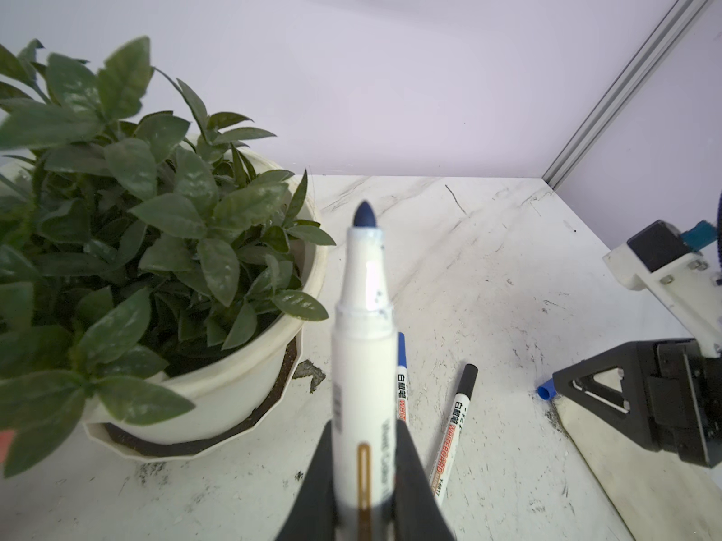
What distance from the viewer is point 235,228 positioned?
104mm

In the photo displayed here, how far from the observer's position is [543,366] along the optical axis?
34.7 centimetres

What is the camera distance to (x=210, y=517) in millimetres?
205

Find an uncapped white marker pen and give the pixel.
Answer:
(362,337)

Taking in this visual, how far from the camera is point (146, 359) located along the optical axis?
0.112 meters

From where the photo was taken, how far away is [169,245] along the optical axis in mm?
107

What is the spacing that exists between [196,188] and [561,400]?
0.375 m

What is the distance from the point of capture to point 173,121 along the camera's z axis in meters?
0.123

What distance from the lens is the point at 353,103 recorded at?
414mm

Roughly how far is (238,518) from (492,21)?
0.560 metres

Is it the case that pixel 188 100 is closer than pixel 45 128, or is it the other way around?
pixel 45 128

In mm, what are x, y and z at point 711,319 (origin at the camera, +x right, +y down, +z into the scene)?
(231, 30, 196)

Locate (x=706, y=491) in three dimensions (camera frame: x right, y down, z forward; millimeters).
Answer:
(334, 199, 290)

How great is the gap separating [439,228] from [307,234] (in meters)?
0.326

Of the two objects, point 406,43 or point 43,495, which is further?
point 406,43

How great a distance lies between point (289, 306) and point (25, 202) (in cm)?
9.4

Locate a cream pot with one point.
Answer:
[232, 389]

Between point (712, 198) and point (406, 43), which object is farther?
point (712, 198)

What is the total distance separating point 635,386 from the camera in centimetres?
20.5
